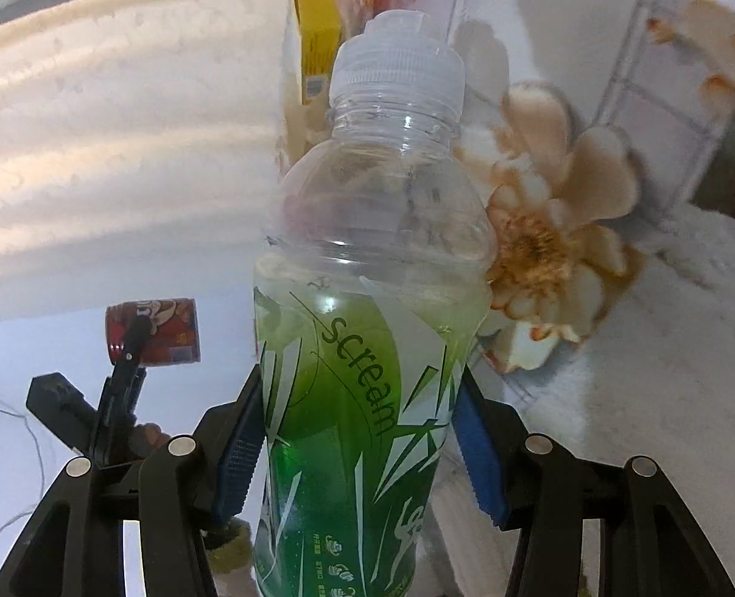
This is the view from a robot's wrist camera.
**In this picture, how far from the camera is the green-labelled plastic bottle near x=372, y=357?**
8.2 centimeters.

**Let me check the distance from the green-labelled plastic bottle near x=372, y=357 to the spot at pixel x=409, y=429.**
2.3 centimeters.

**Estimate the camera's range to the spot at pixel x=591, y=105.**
13.1 centimeters.

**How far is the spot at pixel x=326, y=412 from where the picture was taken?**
8.5 centimeters.

